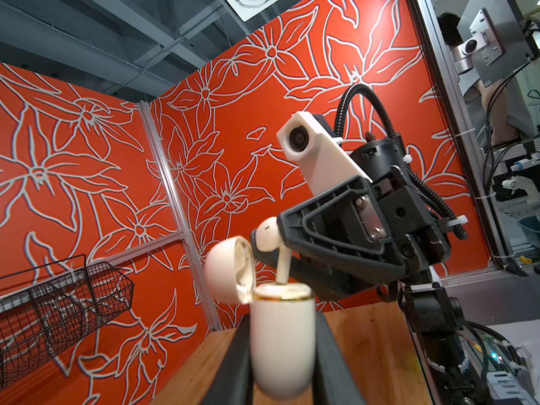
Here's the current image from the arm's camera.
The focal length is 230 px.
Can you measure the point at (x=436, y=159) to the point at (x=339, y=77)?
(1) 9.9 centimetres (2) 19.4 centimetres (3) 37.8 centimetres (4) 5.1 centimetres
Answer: 3
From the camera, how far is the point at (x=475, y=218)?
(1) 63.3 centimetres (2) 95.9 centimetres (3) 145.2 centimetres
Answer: 1
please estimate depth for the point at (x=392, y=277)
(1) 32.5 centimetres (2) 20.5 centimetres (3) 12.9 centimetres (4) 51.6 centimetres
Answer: 3
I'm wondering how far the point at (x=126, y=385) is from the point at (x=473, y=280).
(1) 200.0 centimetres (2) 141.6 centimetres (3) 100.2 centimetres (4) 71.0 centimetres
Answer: 3
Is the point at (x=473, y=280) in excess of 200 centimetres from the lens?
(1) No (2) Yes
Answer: 1
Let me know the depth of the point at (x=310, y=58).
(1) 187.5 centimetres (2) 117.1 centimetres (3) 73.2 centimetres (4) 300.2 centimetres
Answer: 3
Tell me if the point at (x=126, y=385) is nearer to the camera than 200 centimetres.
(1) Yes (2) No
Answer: 1
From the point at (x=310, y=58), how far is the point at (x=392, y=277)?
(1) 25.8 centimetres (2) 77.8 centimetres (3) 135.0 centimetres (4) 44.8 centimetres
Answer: 2
